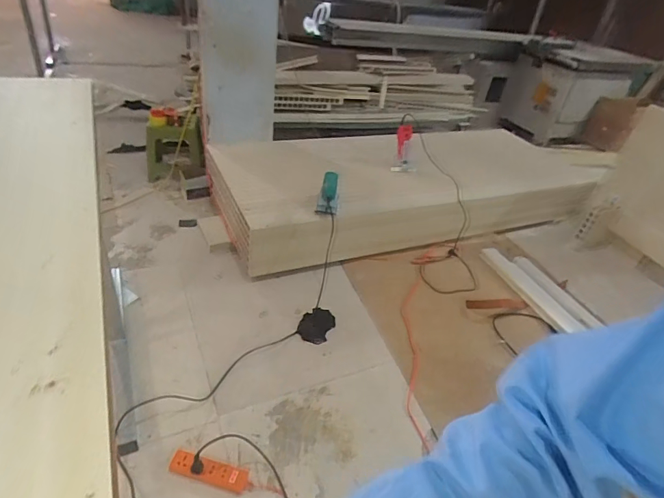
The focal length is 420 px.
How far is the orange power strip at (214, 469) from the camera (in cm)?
117.6
